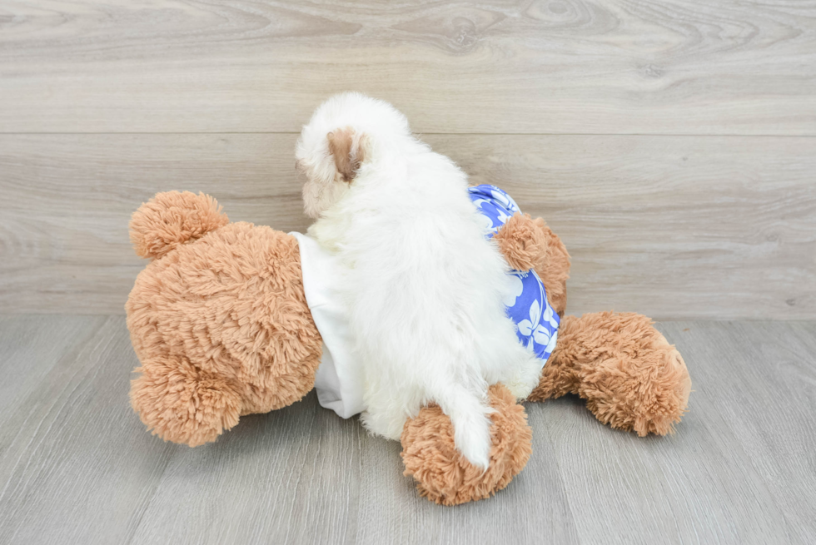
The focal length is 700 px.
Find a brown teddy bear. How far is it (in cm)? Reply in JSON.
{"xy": [275, 345], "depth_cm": 48.5}
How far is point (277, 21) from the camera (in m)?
0.582
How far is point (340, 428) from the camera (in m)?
0.546
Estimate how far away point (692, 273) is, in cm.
67.8
